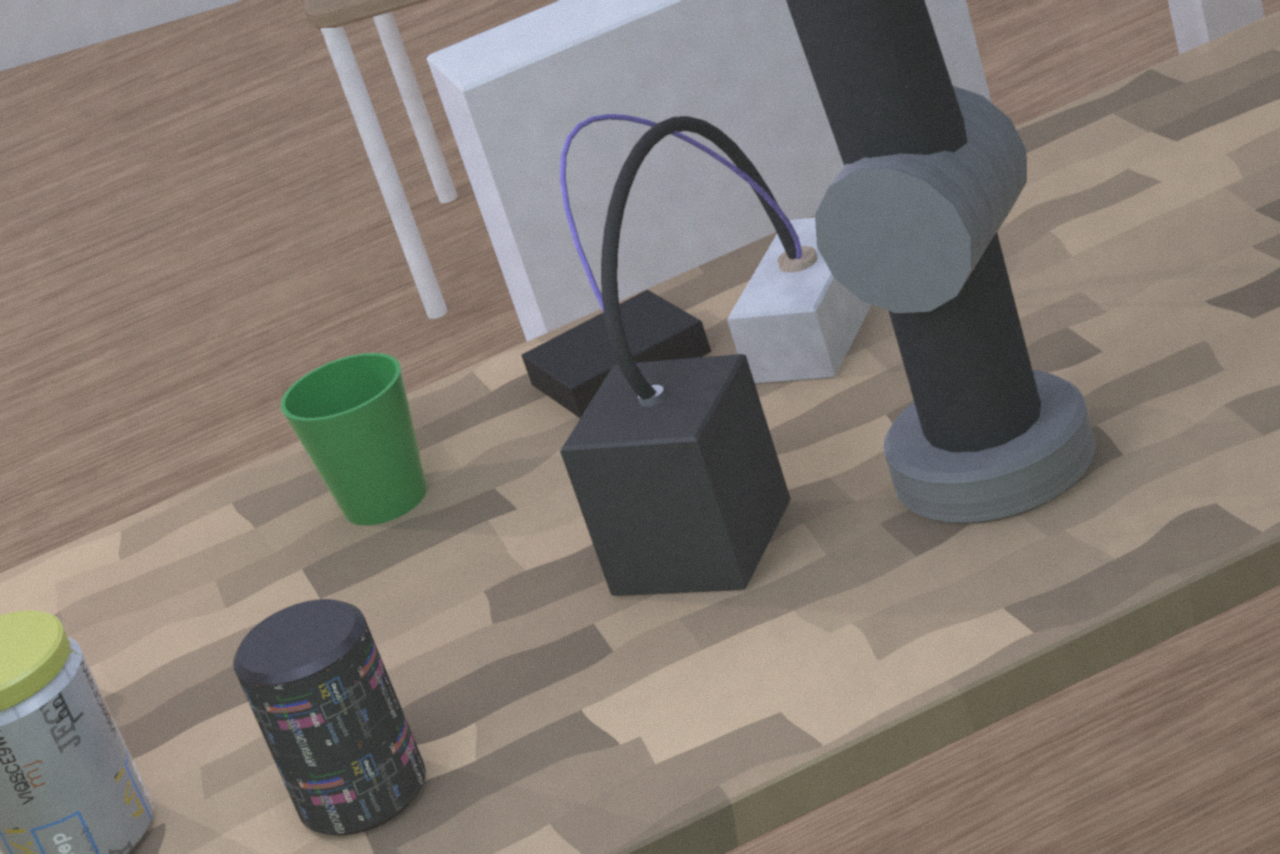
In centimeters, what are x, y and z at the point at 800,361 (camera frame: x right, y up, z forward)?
(10.3, 4.2, 178.2)

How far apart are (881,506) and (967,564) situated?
0.094m

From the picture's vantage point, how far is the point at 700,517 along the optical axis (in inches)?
62.03

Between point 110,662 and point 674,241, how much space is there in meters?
1.399

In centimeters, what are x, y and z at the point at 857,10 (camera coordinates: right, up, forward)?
(11.4, 21.8, 145.9)

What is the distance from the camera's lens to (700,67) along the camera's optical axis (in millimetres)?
2975

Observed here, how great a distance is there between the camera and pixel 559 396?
6.072 ft

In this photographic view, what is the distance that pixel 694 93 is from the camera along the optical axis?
298.4 centimetres

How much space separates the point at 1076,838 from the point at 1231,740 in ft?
0.578

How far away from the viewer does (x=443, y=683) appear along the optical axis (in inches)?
63.17

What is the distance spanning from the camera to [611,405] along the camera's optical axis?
5.274 feet

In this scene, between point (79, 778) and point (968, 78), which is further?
point (968, 78)

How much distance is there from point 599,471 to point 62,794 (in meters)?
0.346

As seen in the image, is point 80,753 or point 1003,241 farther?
point 1003,241

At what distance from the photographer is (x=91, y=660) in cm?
174.7

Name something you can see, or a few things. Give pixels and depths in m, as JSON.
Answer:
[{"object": "can", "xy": [330, 716], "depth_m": 1.460}]

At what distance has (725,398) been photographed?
62.44 inches

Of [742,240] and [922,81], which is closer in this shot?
[922,81]
